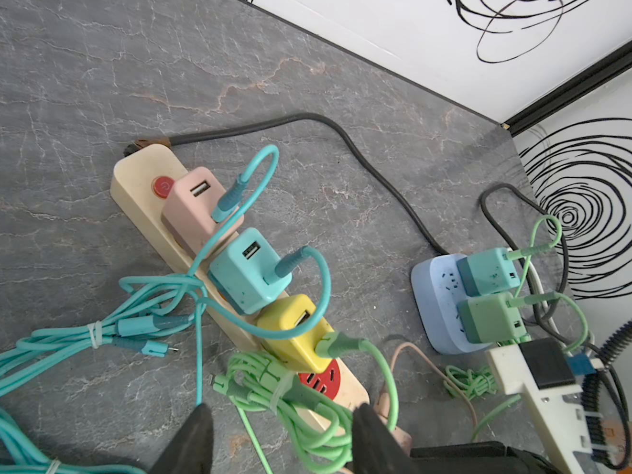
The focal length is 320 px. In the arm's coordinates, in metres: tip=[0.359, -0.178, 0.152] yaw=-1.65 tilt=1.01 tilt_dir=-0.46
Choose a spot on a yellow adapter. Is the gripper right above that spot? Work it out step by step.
Yellow adapter: at (292, 309)
Where the gripper would land: (172, 402)
Gap right in the picture ≈ 0.044 m
Gap up in the picture ≈ 0.046 m
Picture right, in the arm's axes = (cos(yaw), sin(yaw)) = (cos(-1.65), sin(-1.65)) = (-0.079, -0.997)
Picture up, in the arm's axes = (-sin(yaw), cos(yaw)) = (0.997, -0.079)
Move = gap right × picture right + gap up × picture up = 0.044 × (-0.079, -0.997) + 0.046 × (0.997, -0.079) = (0.042, -0.048) m
Target = tip + move = (0.359, -0.178) + (0.042, -0.048) = (0.401, -0.226) m
Distance to move = √(0.042² + (-0.048)²) = 0.064 m
Lined up (within 0.02 m)? 0.064 ≥ 0.02, so no
